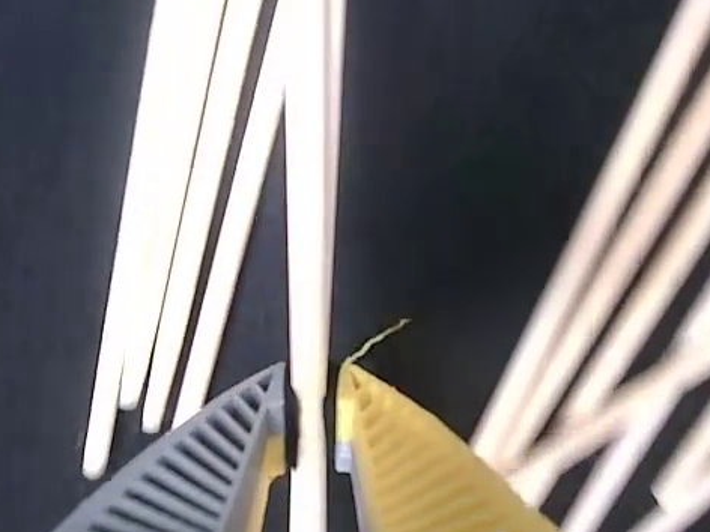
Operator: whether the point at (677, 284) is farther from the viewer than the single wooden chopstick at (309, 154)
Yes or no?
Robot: yes
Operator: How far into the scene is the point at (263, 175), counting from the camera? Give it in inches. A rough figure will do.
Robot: 5 inches
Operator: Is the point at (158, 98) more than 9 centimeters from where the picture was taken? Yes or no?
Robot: yes
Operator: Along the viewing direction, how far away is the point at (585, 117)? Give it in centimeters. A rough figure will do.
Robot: 13 centimeters
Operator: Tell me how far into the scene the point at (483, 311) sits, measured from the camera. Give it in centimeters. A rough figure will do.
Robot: 15 centimeters
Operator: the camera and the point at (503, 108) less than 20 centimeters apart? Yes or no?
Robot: yes
